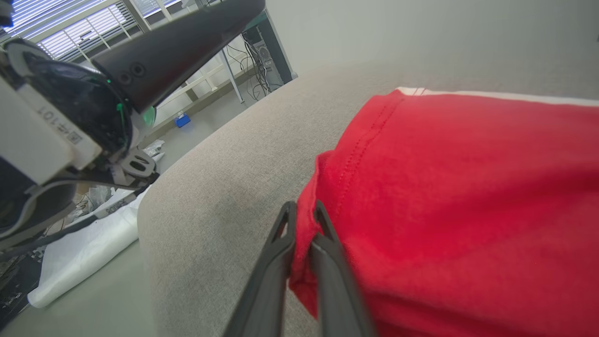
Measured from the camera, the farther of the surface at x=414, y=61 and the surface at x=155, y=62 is the surface at x=414, y=61.
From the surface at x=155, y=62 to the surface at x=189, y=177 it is 301 millimeters.
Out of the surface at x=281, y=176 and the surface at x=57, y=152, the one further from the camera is the surface at x=281, y=176.
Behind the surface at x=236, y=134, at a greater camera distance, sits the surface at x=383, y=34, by 241 millimeters.
